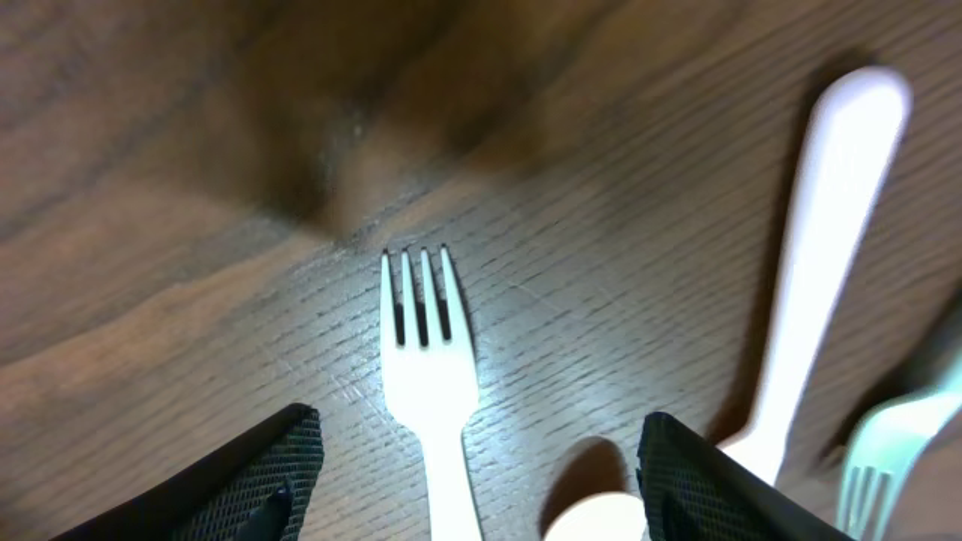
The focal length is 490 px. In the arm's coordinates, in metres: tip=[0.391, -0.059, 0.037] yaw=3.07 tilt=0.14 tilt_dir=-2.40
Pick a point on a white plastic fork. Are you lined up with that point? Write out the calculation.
White plastic fork: pixel (429, 368)
Going straight down, the gripper lands at: (461, 337)
Error right in the picture ~ -0.009 m
Error up in the picture ~ -0.011 m
Picture right, in the arm's axes = (cos(yaw), sin(yaw)) = (cos(3.07), sin(3.07)) = (-0.997, 0.072)
Picture up, in the arm's axes = (-sin(yaw), cos(yaw)) = (-0.072, -0.997)
Move = error right * picture right + error up * picture up = -0.009 * (-0.997, 0.072) + (-0.011) * (-0.072, -0.997) = (0.010, 0.010) m
Target = tip + move = (0.391, -0.059) + (0.010, 0.010) = (0.401, -0.049) m
Distance to move = sqrt(0.010**2 + 0.010**2) = 0.014 m
Lined up (within 0.02 m)? 0.014 < 0.02, so yes
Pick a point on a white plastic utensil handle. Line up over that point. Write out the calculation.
White plastic utensil handle: pixel (819, 271)
Going straight down, the gripper lands at: (461, 337)
Error right in the picture ~ 0.101 m
Error up in the picture ~ 0.018 m
Picture right, in the arm's axes = (cos(yaw), sin(yaw)) = (cos(3.07), sin(3.07)) = (-0.997, 0.072)
Picture up, in the arm's axes = (-sin(yaw), cos(yaw)) = (-0.072, -0.997)
Move = error right * picture right + error up * picture up = 0.101 * (-0.997, 0.072) + 0.018 * (-0.072, -0.997) = (-0.102, -0.011) m
Target = tip + move = (0.391, -0.059) + (-0.102, -0.011) = (0.289, -0.070) m
Distance to move = sqrt((-0.102)**2 + (-0.011)**2) = 0.103 m
Lined up to begin with (within 0.02 m)? 0.103 >= 0.02, so no
